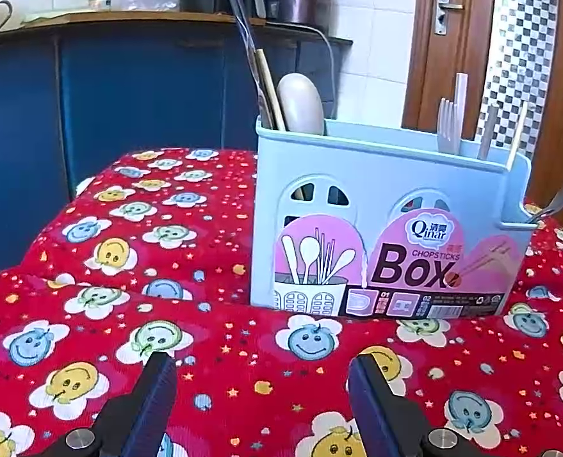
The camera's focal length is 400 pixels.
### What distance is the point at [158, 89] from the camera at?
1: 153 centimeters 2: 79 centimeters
2

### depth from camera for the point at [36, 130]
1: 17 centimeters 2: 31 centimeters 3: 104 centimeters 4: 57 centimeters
4

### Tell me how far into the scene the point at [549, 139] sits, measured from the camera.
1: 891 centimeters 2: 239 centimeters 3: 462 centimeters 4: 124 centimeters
4

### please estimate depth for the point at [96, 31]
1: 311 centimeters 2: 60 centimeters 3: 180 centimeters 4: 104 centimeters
2

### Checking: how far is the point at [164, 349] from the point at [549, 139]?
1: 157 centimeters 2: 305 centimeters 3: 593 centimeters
1

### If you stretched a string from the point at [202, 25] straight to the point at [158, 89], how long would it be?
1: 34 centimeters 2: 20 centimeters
2

